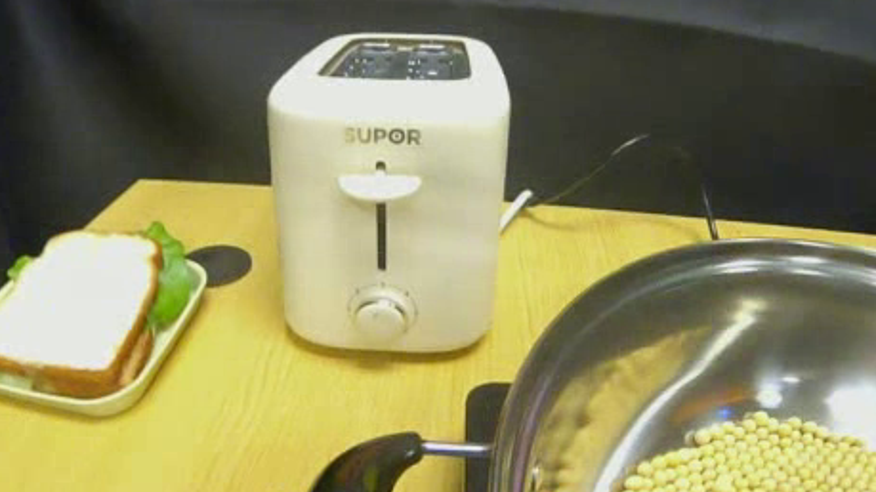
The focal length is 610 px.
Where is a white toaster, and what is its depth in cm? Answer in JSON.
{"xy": [390, 107], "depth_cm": 26.0}
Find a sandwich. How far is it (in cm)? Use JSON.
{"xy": [60, 342], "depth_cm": 26.2}
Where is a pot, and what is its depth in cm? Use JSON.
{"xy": [789, 327], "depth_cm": 23.0}
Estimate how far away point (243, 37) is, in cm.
51.6
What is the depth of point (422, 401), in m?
0.30
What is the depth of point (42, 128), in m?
0.54
